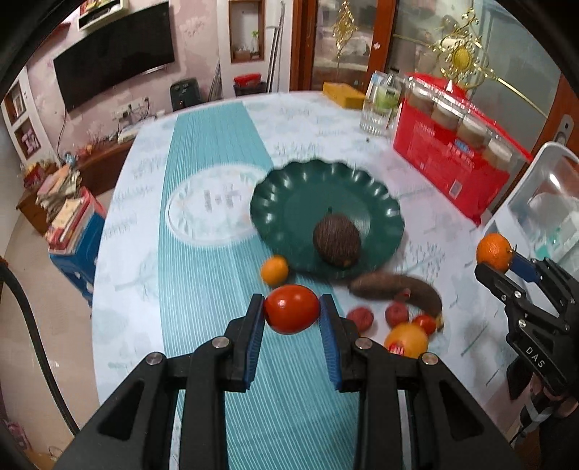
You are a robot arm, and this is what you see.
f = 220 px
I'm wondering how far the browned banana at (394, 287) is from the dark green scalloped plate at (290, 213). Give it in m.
0.190 meters

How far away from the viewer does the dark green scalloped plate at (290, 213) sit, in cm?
34.6 centimeters

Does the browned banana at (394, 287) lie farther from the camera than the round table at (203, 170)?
no

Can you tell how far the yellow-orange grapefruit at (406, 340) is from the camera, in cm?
19.9 centimeters

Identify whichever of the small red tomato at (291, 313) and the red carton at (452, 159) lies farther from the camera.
the red carton

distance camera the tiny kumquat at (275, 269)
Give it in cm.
26.7 centimeters

